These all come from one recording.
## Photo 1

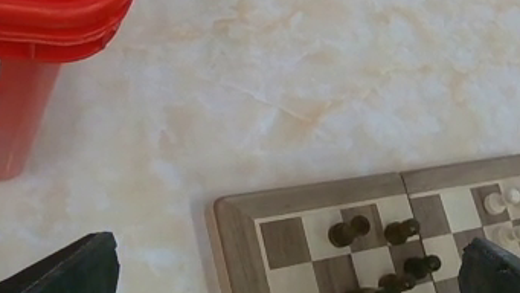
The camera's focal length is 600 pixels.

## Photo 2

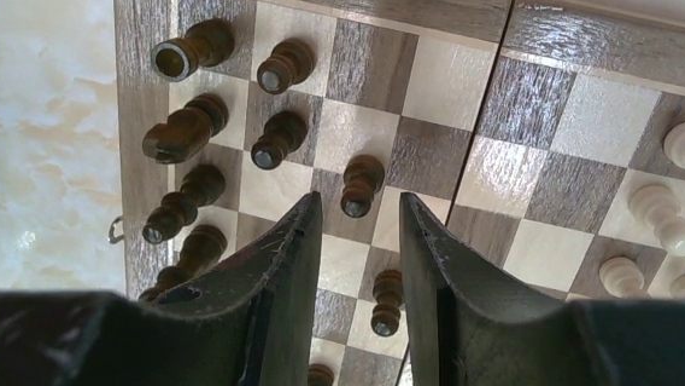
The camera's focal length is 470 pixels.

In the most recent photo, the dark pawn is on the left.
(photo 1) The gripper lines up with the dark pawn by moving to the right.
